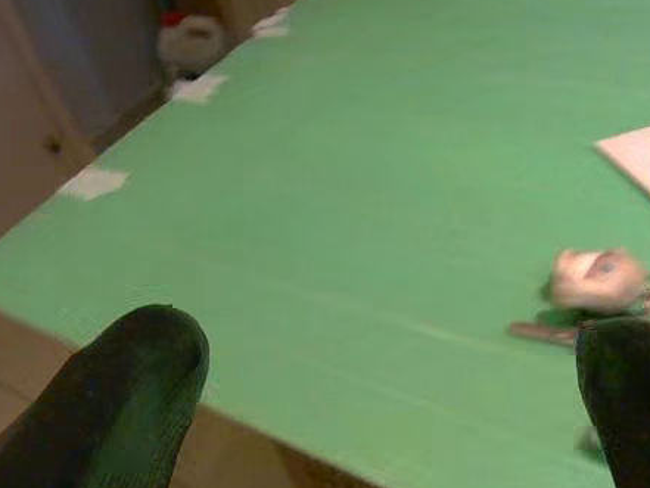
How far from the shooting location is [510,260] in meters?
0.319

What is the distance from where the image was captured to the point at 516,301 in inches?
11.71

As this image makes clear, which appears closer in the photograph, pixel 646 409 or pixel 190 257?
pixel 646 409

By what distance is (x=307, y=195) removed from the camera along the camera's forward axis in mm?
395

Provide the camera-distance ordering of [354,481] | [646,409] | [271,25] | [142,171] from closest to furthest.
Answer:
[646,409] → [354,481] → [142,171] → [271,25]

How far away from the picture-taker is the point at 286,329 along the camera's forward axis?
0.313 metres

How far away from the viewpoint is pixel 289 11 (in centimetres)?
63.7

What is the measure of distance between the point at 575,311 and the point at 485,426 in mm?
75

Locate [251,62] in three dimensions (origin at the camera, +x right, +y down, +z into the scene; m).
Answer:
(-0.066, -0.162, 0.559)

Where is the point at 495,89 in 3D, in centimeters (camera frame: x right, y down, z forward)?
(12.6, -11.3, 44.7)

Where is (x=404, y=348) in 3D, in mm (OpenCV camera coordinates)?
(39, 51, 290)

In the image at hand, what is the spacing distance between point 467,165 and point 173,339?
32.5cm

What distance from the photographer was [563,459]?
0.235 m

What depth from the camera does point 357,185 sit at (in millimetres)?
393

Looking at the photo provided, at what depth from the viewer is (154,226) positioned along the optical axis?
1.316ft

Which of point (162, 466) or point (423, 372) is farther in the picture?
point (423, 372)

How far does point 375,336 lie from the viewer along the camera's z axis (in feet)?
0.980

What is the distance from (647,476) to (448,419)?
189mm

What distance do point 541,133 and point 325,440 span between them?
0.254 m

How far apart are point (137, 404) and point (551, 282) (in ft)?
0.878

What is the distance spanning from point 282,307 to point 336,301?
3.0cm

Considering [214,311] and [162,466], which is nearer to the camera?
[162,466]

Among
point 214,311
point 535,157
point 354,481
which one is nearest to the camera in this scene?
point 354,481
